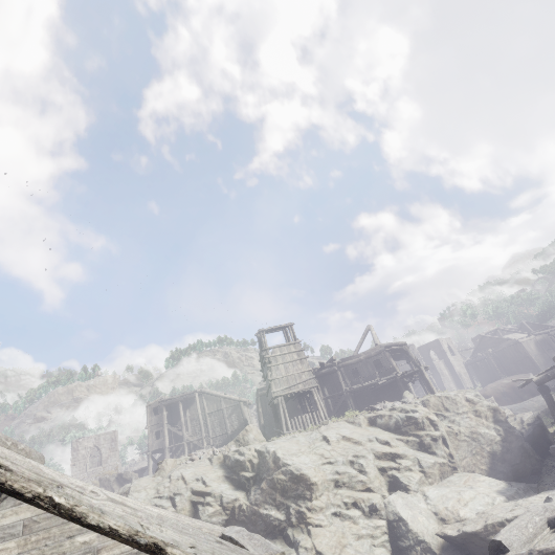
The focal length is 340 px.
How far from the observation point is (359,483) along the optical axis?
1660 centimetres

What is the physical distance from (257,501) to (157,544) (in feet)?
44.4

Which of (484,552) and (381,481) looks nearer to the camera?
(484,552)

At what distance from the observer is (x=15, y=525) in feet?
24.7

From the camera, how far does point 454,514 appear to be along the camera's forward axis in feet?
48.3

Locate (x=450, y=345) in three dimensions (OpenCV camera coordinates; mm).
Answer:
(39689, 15633, 80703)

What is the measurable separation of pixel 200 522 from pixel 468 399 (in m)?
20.6

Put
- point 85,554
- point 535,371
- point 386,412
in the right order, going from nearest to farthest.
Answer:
point 85,554
point 386,412
point 535,371

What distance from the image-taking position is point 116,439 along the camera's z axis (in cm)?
5021

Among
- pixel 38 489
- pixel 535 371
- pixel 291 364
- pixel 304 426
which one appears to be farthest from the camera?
pixel 535 371

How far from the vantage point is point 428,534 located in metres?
14.4

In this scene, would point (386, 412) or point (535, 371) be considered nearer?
point (386, 412)

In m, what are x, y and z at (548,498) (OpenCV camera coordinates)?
(7.76, 6.39, 10.51)

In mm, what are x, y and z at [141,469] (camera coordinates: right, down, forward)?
(-19289, 27108, 48106)

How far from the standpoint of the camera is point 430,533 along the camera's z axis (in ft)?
47.4

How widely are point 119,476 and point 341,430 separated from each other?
98.5ft

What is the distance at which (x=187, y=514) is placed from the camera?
54.3ft

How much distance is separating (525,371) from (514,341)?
4539mm

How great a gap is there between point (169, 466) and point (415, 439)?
13.9 metres

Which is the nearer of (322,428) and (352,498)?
(352,498)

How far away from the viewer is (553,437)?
26.6 metres

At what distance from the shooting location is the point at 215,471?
18105mm

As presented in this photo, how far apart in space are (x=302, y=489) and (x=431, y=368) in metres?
67.8
